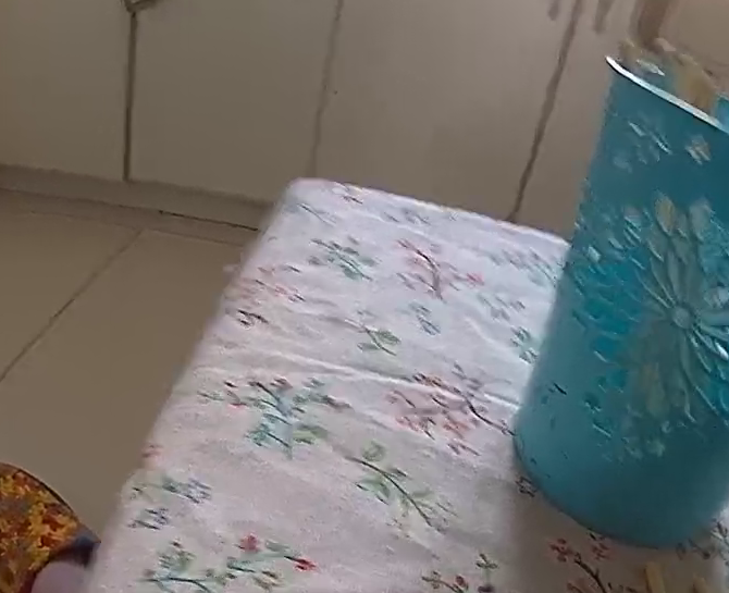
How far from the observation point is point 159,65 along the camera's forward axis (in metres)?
1.160

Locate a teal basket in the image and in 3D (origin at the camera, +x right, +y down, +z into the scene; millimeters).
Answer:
(694, 330), at (101, 6, 189)

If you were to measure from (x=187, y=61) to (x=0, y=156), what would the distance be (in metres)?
0.499

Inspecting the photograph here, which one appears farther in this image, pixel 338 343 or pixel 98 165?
pixel 98 165

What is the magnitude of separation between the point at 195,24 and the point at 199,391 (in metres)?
1.029

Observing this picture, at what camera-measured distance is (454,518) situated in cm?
23.5

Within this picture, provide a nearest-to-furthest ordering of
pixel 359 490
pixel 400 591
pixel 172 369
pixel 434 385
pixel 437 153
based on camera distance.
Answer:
pixel 400 591, pixel 359 490, pixel 434 385, pixel 172 369, pixel 437 153

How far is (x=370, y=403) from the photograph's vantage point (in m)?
0.281

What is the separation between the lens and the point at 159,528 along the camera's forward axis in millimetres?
203

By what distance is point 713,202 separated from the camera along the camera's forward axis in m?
0.173

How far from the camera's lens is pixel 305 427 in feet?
0.851

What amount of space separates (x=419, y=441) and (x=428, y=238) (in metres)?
0.184

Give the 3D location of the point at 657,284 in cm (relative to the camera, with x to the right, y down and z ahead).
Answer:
(9.0, -0.7, 19.5)

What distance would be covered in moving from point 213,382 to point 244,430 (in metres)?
0.032

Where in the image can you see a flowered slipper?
[14, 530]

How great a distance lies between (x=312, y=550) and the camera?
21.0 cm

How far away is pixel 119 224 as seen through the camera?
1.288m

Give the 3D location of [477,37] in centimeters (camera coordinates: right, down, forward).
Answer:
(18.2, -44.2, 105.8)

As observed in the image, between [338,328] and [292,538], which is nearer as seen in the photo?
[292,538]
